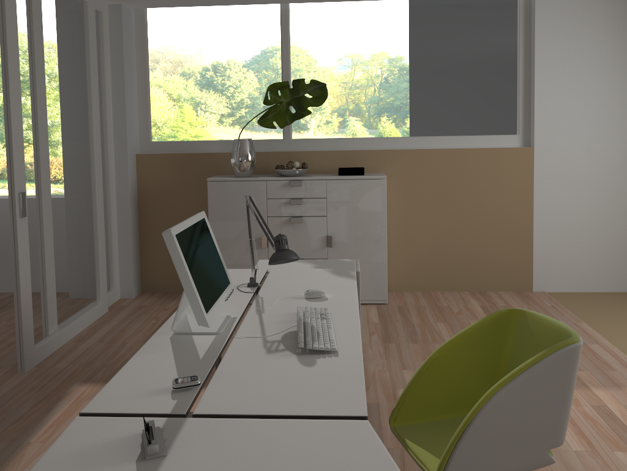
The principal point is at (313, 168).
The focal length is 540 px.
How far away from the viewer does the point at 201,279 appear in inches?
80.2

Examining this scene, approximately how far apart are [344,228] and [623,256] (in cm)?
253

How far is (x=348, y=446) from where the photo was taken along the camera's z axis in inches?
51.8

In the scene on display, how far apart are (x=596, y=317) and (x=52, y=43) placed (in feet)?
14.8

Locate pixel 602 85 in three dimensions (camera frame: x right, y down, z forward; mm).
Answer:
(2528, -727, 4718)

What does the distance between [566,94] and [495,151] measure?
2.58ft

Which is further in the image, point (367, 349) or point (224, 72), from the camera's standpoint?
point (224, 72)

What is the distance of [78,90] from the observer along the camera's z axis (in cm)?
412

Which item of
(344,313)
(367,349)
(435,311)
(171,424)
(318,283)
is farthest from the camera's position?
(435,311)

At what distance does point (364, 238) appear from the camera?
179 inches

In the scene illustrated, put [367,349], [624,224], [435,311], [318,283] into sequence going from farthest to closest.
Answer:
1. [624,224]
2. [435,311]
3. [367,349]
4. [318,283]

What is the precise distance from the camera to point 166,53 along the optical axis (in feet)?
16.5

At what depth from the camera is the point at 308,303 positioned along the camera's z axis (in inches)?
95.8

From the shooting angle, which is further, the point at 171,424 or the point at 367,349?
the point at 367,349

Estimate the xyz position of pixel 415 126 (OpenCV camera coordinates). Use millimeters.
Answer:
(935, -386, 4945)

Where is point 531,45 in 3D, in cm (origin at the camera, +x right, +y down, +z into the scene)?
(195, -110, 481)

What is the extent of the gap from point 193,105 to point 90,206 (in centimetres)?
134

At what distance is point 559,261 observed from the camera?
4842 millimetres

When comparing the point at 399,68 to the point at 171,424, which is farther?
the point at 399,68

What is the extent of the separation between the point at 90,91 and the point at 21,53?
0.92 m

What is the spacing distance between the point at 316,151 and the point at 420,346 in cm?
197

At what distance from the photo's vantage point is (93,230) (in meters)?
4.35

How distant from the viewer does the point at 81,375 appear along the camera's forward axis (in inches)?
131
